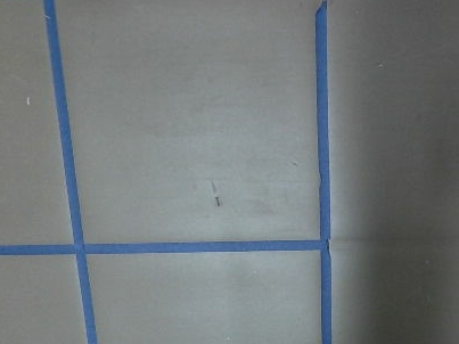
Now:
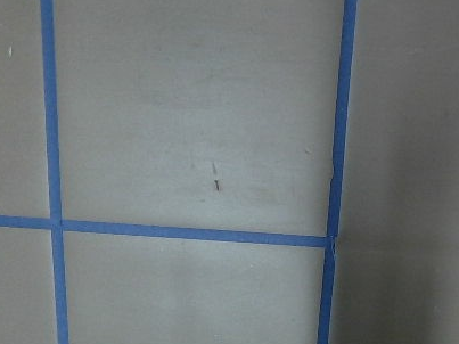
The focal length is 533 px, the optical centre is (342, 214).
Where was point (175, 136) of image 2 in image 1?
[177, 160]
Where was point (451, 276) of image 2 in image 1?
[441, 267]
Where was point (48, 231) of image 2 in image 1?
[73, 256]
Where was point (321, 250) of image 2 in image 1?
[317, 252]
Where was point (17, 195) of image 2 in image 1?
[44, 225]
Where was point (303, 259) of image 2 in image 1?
[301, 262]
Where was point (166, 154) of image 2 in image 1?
[170, 177]
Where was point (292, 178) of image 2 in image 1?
[284, 189]
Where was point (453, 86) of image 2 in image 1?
[423, 91]
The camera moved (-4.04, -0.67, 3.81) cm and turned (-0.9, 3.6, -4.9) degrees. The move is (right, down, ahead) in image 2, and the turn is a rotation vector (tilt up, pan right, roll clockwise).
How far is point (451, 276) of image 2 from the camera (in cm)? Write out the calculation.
Match in image 1: (441, 267)
Lens distortion: small
With the camera's turn undone = (441, 267) rotated by (0.9, -3.6, 4.9) degrees = (402, 265)
Shift in x = 402 - 451 = -49 px
Pixels from centre = 402 - 342 = 60 px
Depth = (focal length * move right - pixels from centre * move ahead) / shift = (533 * (-4.04) - 60 * 3.81) / (-49) = (-2153.32 - 228.6) / (-49) = -2381.92 / (-49) = 48.6 cm
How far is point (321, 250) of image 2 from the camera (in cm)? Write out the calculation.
Match in image 1: (317, 252)
Lens distortion: small
With the camera's turn undone = (317, 252) rotated by (0.9, -3.6, 4.9) degrees = (281, 240)
Shift in x = 281 - 321 = -40 px
Pixels from centre = 281 - 342 = -61 px
Depth = (focal length * move right - pixels from centre * move ahead) / shift = (533 * (-4.04) - (-61) * 3.81) / (-40) = (-2153.32 - (-232.41)) / (-40) = -1920.91 / (-40) = 48.0 cm
